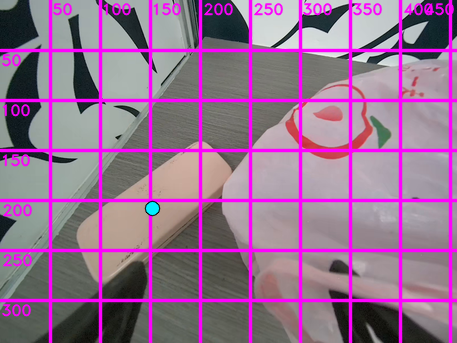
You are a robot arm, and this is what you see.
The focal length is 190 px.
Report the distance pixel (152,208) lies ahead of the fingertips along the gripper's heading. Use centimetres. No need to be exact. 10 cm
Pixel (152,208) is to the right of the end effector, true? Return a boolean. false
